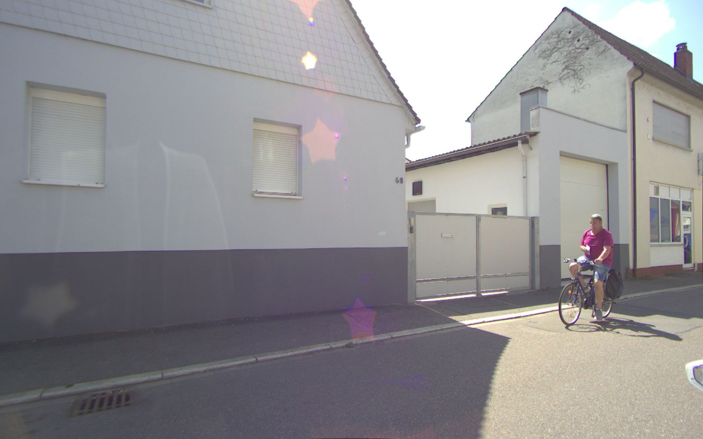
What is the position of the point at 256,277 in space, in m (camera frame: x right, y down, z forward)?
(-1.63, 0.90, 6.06)

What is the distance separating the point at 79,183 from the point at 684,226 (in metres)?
20.4

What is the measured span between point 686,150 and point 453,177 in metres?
10.9

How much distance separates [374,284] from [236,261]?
274 cm

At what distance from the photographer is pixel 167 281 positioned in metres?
5.43

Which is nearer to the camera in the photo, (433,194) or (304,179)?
(304,179)

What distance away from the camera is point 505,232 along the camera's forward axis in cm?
928

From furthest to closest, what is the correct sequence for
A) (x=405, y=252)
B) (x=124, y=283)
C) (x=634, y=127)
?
(x=634, y=127) → (x=405, y=252) → (x=124, y=283)

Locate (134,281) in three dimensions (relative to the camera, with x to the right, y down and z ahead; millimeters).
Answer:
(-3205, 833, 5254)

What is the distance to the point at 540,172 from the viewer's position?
32.3 feet

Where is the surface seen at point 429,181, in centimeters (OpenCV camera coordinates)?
(279, -145, 1337)

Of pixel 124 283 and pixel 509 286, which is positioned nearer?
pixel 124 283

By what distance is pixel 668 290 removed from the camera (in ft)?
30.8

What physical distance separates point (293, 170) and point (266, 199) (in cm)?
81

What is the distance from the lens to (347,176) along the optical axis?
274 inches

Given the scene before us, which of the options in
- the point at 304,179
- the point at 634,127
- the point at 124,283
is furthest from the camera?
the point at 634,127

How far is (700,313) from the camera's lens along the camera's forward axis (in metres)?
6.73

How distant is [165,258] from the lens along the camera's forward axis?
5429 millimetres

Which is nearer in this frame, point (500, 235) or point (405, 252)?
point (405, 252)

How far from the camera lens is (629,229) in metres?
12.5

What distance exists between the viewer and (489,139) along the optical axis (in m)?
10.5

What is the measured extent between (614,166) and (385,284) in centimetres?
976

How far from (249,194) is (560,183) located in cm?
939
